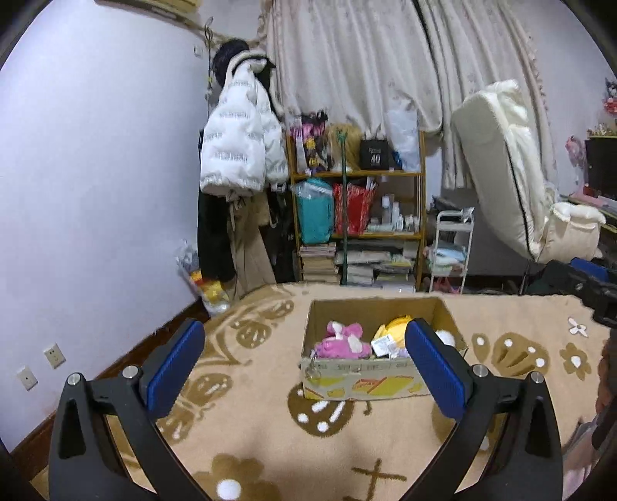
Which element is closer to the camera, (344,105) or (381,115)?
(381,115)

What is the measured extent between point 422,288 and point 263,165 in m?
1.032

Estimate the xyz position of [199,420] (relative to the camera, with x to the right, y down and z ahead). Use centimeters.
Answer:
(-16.9, 27.3, 28.4)

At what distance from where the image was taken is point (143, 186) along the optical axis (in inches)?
37.69

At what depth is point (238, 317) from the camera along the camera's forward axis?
0.587 meters

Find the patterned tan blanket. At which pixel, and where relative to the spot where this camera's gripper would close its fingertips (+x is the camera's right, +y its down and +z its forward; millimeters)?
(251, 432), offset (-80, 235, 142)

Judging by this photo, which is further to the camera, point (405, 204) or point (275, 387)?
point (405, 204)

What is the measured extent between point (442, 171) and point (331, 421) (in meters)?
1.410

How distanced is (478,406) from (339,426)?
0.320 meters

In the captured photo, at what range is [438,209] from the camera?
0.945 m

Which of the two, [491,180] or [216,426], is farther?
[491,180]

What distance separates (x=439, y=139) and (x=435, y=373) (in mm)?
1463

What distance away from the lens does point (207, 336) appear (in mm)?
516

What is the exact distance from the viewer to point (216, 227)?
3.628 feet

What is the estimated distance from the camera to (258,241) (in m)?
1.238

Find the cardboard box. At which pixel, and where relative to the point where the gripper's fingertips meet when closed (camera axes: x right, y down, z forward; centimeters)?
(359, 380), offset (7.7, 14.7, 16.4)

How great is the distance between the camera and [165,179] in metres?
1.075

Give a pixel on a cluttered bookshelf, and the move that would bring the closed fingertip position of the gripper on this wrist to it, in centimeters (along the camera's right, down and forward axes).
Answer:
(359, 231), offset (27.9, -13.6, 107.2)

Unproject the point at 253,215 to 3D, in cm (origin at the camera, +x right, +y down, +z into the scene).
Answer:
(-26.8, -19.0, 122.1)

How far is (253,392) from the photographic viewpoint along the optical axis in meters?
0.352

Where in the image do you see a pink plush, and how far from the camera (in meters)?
(341, 343), 0.302 meters
